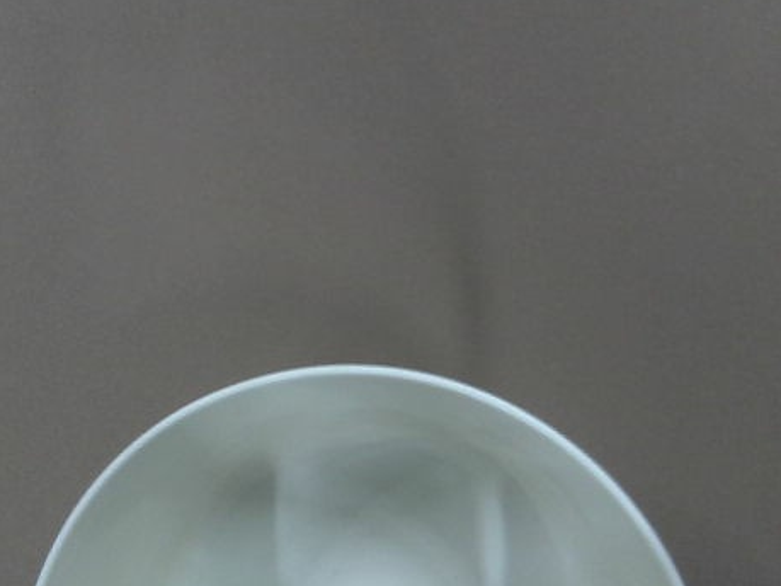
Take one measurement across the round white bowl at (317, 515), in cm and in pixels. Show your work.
Real size ~ 12.1 cm
Opposite edges: (46, 559), (669, 559)
Size in pixels = 669 - 46 = 623 px
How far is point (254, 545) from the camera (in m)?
0.177
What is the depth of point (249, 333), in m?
0.187
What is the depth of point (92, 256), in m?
0.191
